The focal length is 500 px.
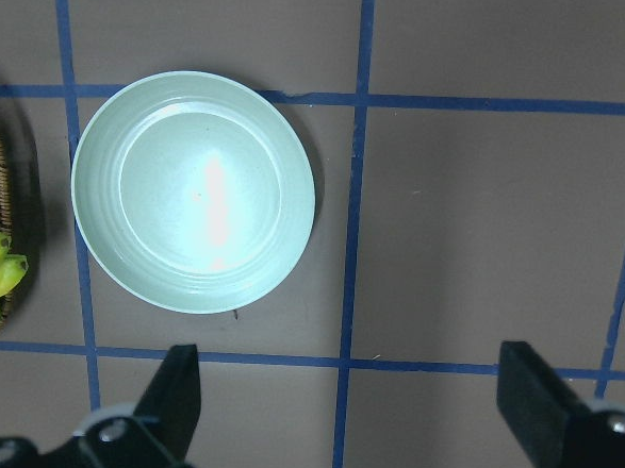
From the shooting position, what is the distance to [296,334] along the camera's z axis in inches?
18.04

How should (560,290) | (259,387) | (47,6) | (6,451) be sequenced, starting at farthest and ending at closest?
(259,387) > (560,290) > (47,6) > (6,451)

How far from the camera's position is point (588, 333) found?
44.9cm

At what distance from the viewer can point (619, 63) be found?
389mm

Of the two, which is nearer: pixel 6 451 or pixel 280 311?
pixel 6 451

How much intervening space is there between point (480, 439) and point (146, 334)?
0.335 meters

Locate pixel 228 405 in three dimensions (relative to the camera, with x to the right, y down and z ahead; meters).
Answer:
(-0.081, 0.166, 0.480)

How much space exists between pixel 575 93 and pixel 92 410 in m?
0.520

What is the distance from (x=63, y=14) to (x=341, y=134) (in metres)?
0.240

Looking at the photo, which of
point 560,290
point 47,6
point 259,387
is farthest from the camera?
point 259,387

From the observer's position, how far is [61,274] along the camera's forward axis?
45.0 centimetres

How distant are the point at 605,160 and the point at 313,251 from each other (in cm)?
25.3

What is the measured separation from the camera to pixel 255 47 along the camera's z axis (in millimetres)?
394

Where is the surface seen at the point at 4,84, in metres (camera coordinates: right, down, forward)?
(-0.253, -0.123, 0.407)

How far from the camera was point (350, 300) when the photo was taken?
0.448 m

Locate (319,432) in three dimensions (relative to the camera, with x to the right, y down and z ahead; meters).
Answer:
(0.007, 0.194, 0.485)

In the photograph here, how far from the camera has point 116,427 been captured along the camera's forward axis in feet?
0.327

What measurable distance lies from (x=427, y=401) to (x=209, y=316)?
221mm

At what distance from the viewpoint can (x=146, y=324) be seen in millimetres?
460

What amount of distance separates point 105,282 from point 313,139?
0.227m

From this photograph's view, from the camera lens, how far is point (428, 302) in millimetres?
446

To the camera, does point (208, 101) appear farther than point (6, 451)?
Yes
